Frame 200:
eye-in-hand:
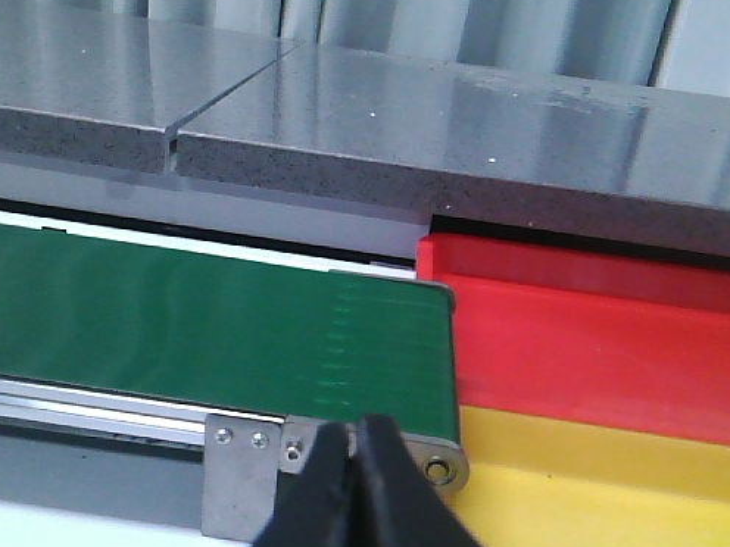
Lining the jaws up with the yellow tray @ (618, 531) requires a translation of 0.131 m right and 0.176 m down.
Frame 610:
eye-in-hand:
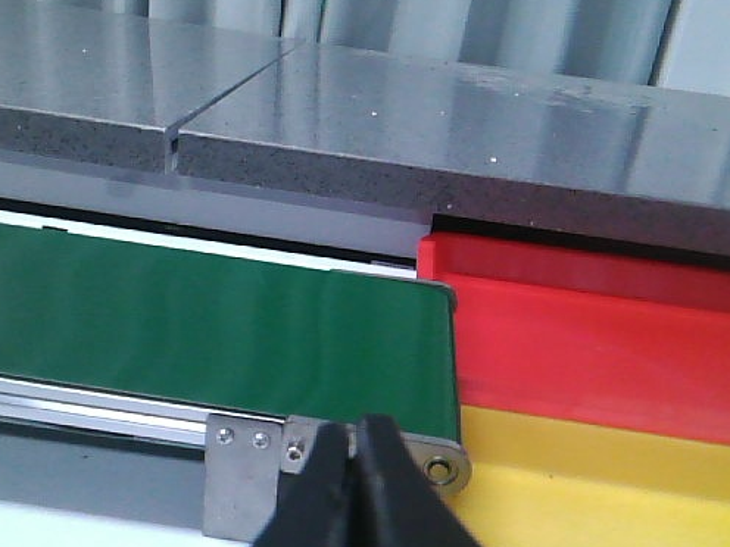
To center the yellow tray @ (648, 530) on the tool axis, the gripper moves 0.147 m right and 0.177 m down.
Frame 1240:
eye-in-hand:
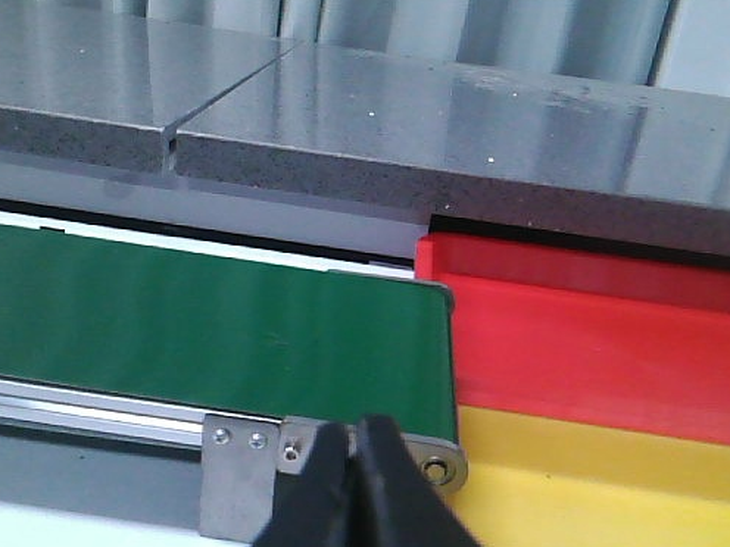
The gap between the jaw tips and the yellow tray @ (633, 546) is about 0.293 m.
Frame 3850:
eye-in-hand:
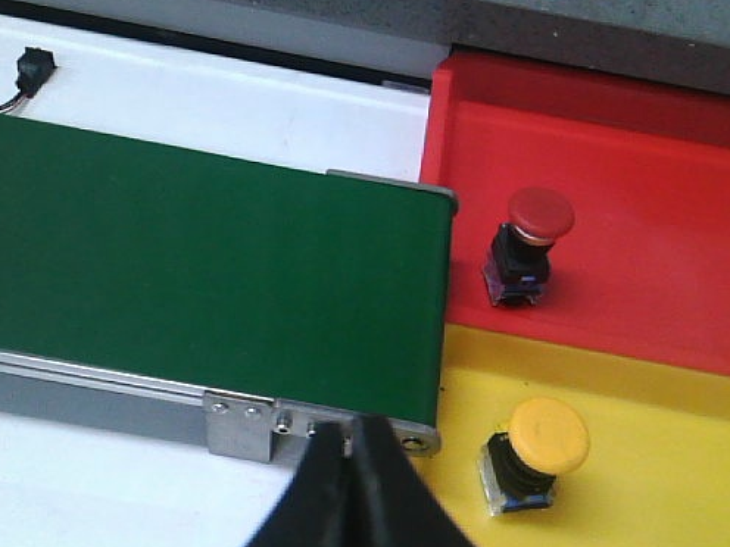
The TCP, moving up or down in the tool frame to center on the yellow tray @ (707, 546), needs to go 0.197 m down.
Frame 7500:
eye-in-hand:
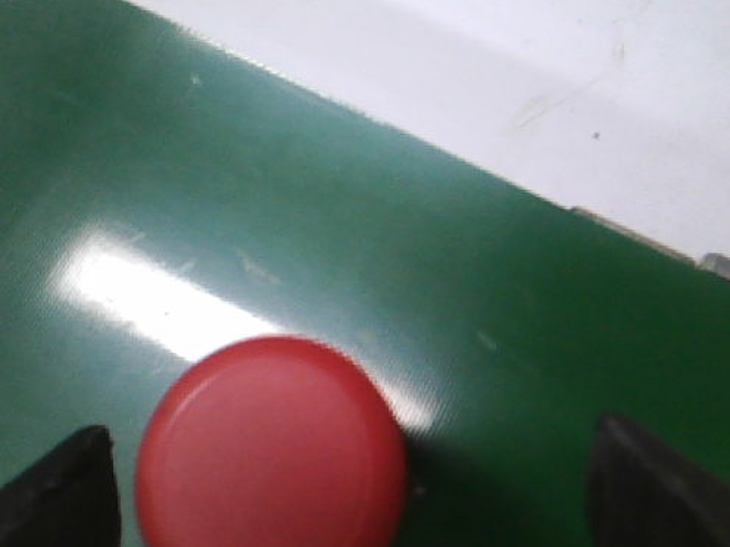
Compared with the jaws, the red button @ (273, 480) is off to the left.
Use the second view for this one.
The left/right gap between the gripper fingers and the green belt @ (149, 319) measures 0.106 m left.
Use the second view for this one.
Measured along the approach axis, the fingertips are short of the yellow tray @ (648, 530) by 0.204 m.
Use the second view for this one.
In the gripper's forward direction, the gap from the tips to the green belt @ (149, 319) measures 0.239 m.
